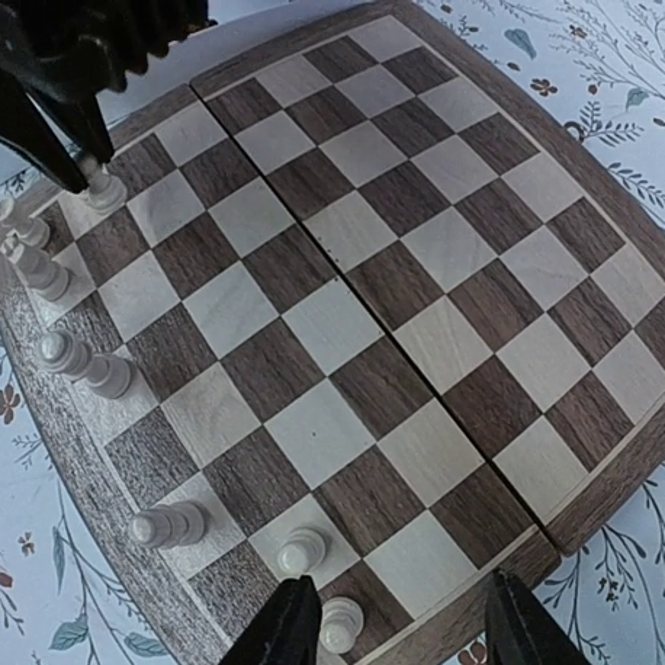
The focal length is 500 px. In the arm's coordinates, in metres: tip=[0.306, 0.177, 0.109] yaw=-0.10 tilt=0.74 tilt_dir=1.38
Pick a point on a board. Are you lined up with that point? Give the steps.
Board: pixel (414, 340)
Going straight down, the gripper lands at: (380, 554)
Error right in the picture ≈ 0.014 m
Error up in the picture ≈ 0.080 m
Picture right, in the arm's axes = (cos(yaw), sin(yaw)) = (cos(-0.10), sin(-0.10)) = (0.995, -0.100)
Picture up, in the arm's axes = (-sin(yaw), cos(yaw)) = (0.100, 0.995)
Move = error right × picture right + error up × picture up = 0.014 × (0.995, -0.100) + 0.080 × (0.100, 0.995) = (0.022, 0.078) m
Target = tip + move = (0.306, 0.177) + (0.022, 0.078) = (0.328, 0.255) m
Length of the move = √(0.022² + 0.078²) = 0.081 m
Lined up (within 0.02 m)? 0.081 ≥ 0.02, so no
